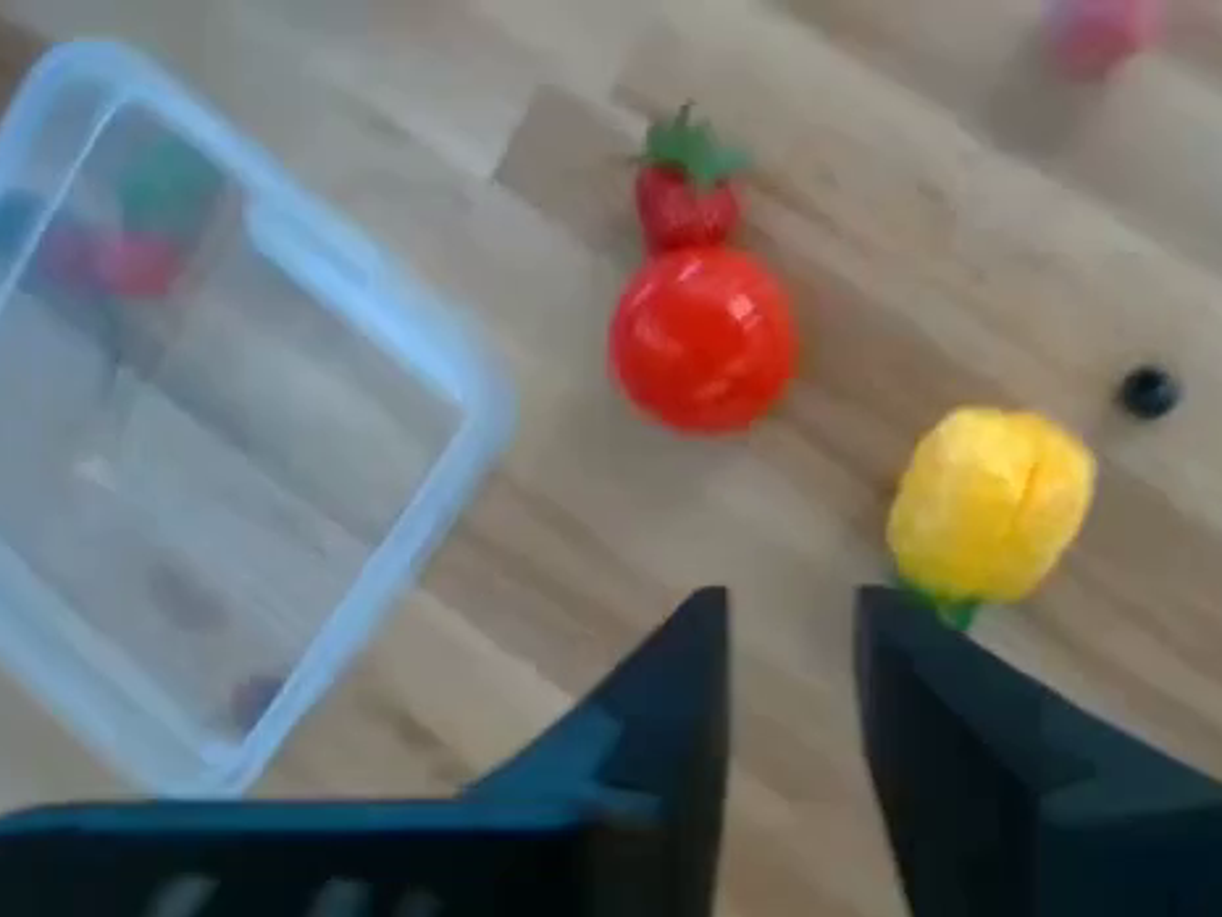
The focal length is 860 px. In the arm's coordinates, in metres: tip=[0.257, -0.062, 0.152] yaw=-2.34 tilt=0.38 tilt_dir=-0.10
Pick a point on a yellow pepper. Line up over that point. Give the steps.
Yellow pepper: pixel (989, 505)
Going straight down, the gripper lands at: (881, 504)
Gap right in the picture ≈ 0.030 m
Gap up in the picture ≈ 0.004 m
Picture right, in the arm's axes = (cos(yaw), sin(yaw)) = (cos(-2.34), sin(-2.34)) = (-0.696, -0.718)
Picture up, in the arm's axes = (-sin(yaw), cos(yaw)) = (0.718, -0.696)
Move = gap right · picture right + gap up · picture up = 0.030 · (-0.696, -0.718) + 0.004 · (0.718, -0.696) = (-0.018, -0.024) m
New position = tip + move = (0.257, -0.062) + (-0.018, -0.024) = (0.239, -0.086) m
Distance to move = √((-0.018)² + (-0.024)²) = 0.030 m
Lined up before moving (within 0.02 m)? 0.030 ≥ 0.02, so no
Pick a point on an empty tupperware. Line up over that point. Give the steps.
Empty tupperware: pixel (22, 342)
Going straight down, the gripper lands at: (881, 504)
Gap right in the picture ≈ -0.326 m
Gap up in the picture ≈ 0.055 m
Picture right, in the arm's axes = (cos(yaw), sin(yaw)) = (cos(-2.34), sin(-2.34)) = (-0.696, -0.718)
Picture up, in the arm's axes = (-sin(yaw), cos(yaw)) = (0.718, -0.696)
Move = gap right · picture right + gap up · picture up = -0.326 · (-0.696, -0.718) + 0.055 · (0.718, -0.696) = (0.266, 0.196) m
New position = tip + move = (0.257, -0.062) + (0.266, 0.196) = (0.523, 0.134) m
Distance to move = √(0.266² + 0.196²) = 0.330 m
Lined up before moving (within 0.02 m)? 0.330 ≥ 0.02, so no
